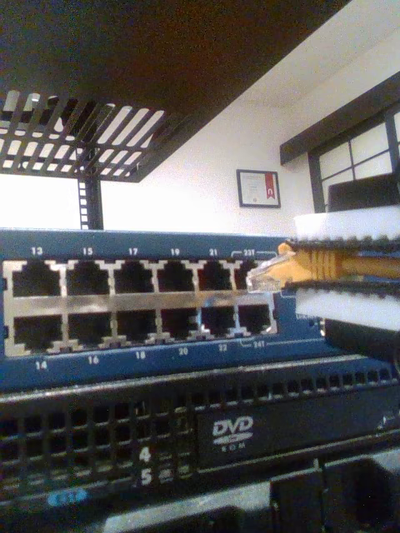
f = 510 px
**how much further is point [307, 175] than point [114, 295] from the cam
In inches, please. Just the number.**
112.0

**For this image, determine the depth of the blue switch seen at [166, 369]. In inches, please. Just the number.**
6.0

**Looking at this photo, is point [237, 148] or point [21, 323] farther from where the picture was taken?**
point [237, 148]

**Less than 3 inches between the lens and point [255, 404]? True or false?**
false

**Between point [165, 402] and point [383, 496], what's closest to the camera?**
point [165, 402]

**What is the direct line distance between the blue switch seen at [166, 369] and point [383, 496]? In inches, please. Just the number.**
3.2

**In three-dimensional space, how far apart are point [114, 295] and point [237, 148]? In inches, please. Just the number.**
109.4

